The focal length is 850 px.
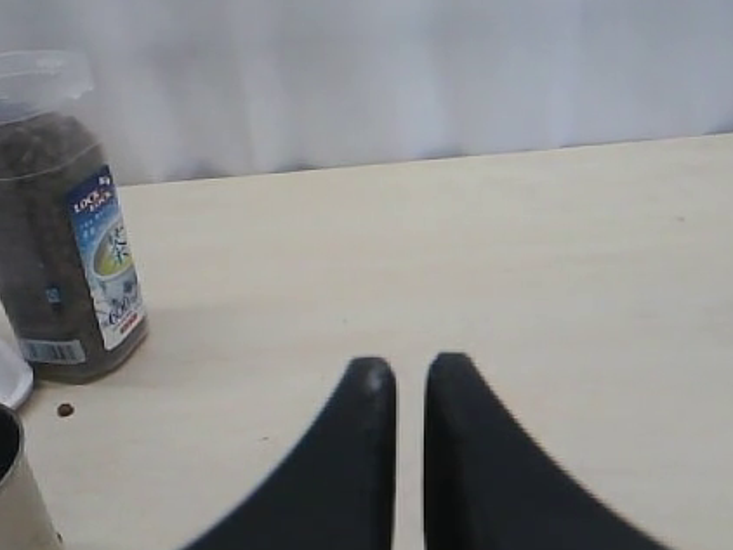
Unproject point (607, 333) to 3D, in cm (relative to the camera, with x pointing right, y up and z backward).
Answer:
(13.4, -3.3, -47.7)

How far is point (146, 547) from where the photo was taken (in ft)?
1.25

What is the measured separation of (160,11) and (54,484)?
15.01 inches

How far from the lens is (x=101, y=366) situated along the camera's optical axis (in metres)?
0.48

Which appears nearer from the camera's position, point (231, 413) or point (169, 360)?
point (231, 413)

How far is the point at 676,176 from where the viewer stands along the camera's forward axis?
0.64 metres

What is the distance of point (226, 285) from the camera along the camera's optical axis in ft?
1.85

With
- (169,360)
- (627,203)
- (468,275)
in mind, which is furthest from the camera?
(627,203)

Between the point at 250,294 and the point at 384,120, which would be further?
the point at 384,120

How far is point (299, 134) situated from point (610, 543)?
0.65m

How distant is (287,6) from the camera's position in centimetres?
64.1

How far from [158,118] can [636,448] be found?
472 mm

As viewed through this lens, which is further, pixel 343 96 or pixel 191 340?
pixel 343 96

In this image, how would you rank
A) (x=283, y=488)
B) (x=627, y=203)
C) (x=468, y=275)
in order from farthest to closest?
(x=627, y=203)
(x=468, y=275)
(x=283, y=488)

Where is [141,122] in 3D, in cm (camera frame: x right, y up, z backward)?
(-18.6, 12.6, -70.5)

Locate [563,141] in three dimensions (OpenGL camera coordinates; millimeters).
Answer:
(164, 111, -703)

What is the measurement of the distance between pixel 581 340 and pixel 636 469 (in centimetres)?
9.9

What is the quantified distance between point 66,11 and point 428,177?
30.6 cm

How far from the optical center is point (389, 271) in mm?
558

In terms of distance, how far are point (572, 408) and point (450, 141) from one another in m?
0.33

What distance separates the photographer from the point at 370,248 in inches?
23.05

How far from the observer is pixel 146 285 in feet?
1.89

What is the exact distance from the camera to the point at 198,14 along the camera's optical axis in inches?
25.62
